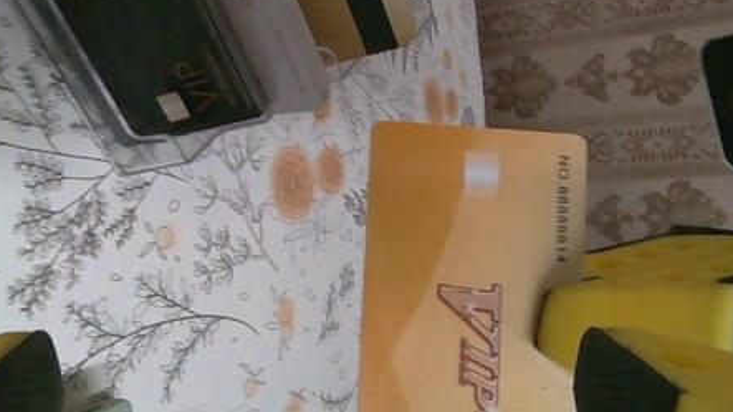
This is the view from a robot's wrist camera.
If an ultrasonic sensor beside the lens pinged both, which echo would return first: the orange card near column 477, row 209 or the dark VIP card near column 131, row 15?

the orange card

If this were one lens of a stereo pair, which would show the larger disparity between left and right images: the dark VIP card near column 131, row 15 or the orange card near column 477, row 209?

the orange card

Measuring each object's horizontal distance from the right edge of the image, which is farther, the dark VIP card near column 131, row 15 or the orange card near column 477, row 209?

the dark VIP card

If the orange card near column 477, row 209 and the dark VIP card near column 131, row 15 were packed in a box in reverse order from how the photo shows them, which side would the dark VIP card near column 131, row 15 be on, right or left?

right

